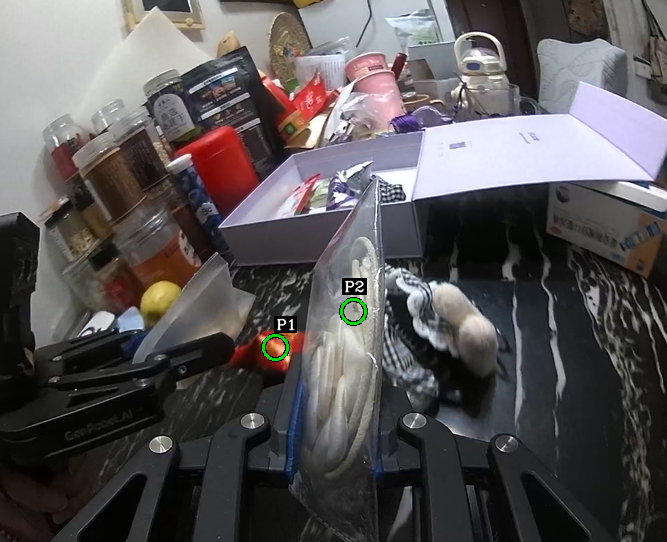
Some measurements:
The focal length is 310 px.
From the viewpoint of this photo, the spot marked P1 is 20.0 centimetres away.
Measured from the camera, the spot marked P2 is 9.5 centimetres away.
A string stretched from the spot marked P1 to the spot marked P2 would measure 12.1 centimetres.
